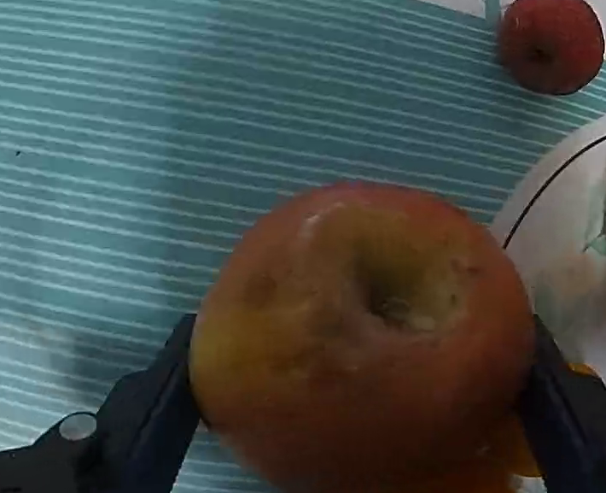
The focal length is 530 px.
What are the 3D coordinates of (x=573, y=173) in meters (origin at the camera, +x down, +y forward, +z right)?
(-0.021, 0.147, 0.084)

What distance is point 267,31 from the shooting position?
0.135m

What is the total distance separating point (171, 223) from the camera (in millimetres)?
128

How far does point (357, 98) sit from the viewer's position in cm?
13.8

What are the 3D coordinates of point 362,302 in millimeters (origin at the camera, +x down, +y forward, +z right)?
(9, 86, 10)

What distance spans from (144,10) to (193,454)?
11.8 cm

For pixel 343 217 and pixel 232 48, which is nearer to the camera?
pixel 343 217

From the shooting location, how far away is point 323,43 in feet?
0.451

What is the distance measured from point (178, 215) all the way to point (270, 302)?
0.053m

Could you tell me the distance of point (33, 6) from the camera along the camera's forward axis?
4.94 inches

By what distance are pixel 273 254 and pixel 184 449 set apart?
43 mm

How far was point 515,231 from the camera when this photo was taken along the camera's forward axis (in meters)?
0.143

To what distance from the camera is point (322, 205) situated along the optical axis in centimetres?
9.5

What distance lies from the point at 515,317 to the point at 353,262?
0.103 feet

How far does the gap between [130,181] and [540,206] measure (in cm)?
11.6

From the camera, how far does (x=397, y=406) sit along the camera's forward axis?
78 millimetres

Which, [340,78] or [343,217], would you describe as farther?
[340,78]

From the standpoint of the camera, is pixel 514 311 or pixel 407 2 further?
pixel 407 2

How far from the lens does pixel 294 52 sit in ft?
0.447

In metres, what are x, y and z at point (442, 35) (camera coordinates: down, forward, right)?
(-0.063, 0.144, 0.041)

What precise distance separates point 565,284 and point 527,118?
2.06 inches
